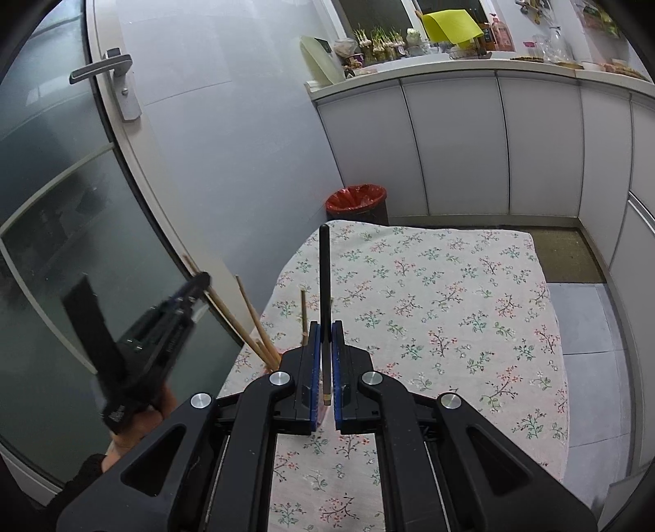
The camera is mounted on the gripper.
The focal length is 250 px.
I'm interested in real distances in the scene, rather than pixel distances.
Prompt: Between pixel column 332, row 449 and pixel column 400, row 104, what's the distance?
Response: 109.5cm

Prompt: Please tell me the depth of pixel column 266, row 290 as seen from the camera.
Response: 78.0cm

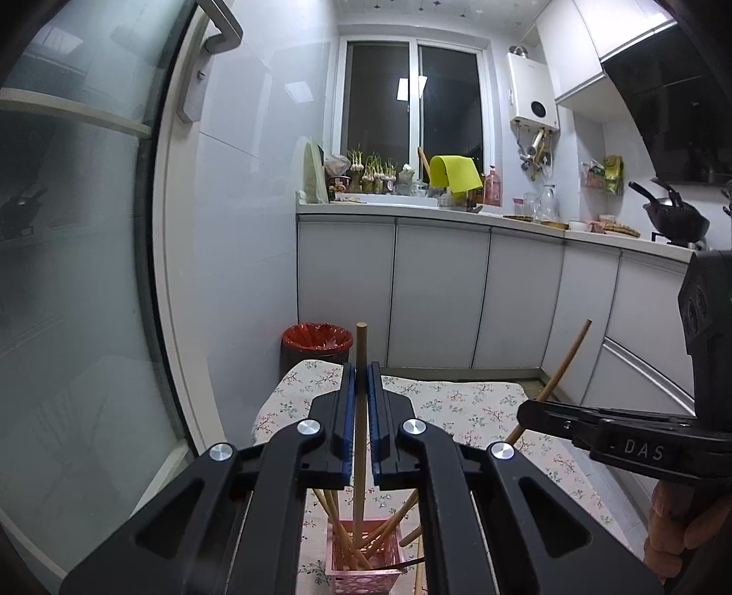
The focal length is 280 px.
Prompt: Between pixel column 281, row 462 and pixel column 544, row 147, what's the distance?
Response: 200.5cm

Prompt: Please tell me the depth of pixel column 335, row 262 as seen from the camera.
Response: 112.6cm

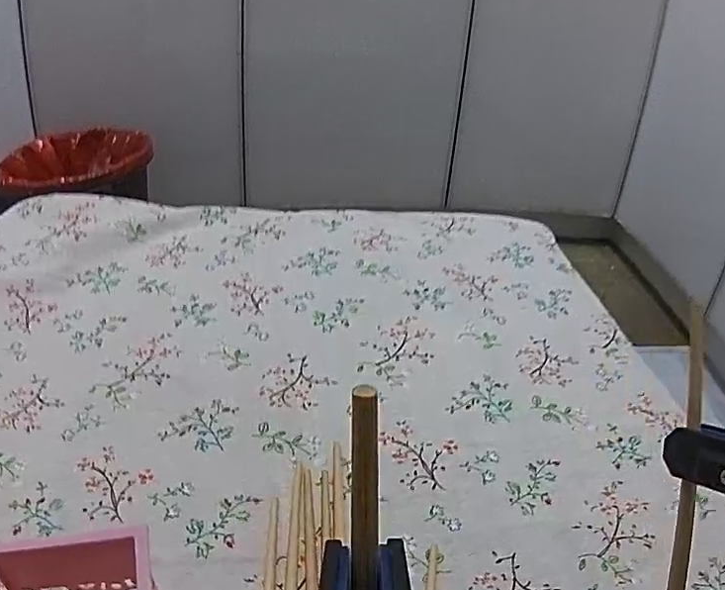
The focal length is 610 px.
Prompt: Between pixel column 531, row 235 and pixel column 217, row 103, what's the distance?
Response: 65.4cm

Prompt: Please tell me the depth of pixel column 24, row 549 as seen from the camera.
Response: 20.0cm

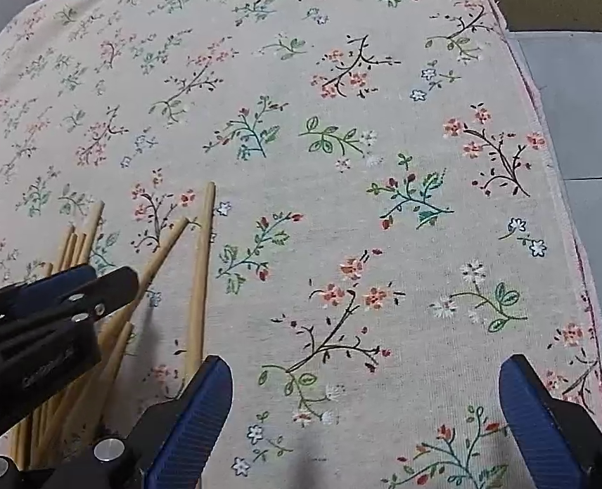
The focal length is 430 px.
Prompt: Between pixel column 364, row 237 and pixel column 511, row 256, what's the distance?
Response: 7.0cm

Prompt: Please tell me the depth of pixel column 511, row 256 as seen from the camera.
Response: 17.6cm

